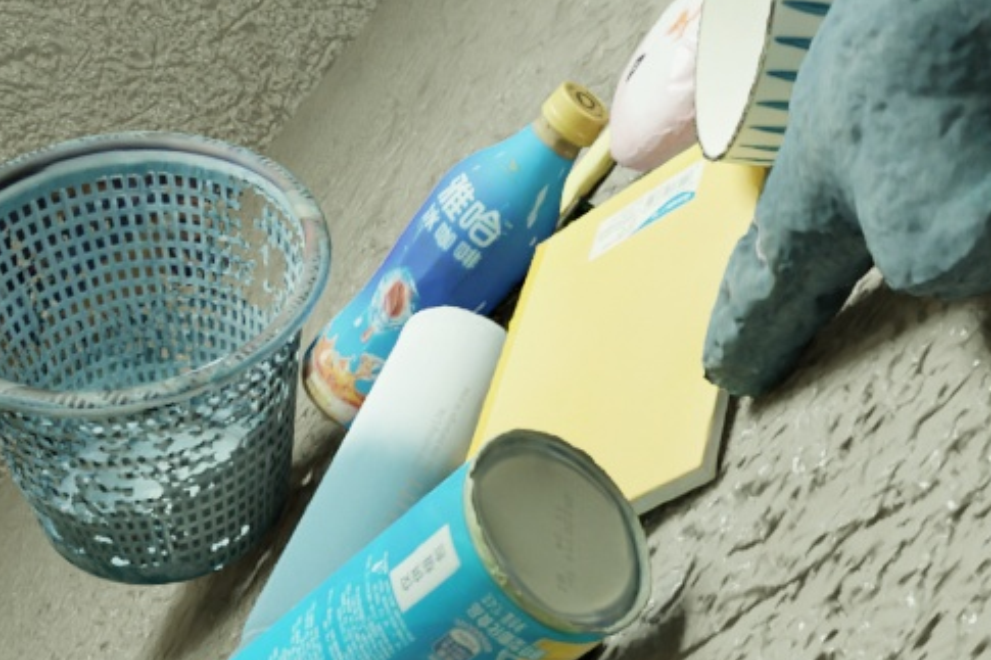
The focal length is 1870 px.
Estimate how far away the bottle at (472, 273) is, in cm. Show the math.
Edge pixels: (591, 90), (331, 421)
Real size ≈ 21.4 cm
Size in the image = √((591 - 331)² + (421 - 90)²) = 421 px
Depth = focal length · real size / size in the image = 1870 · 21.4 / 421 = 95.1 cm
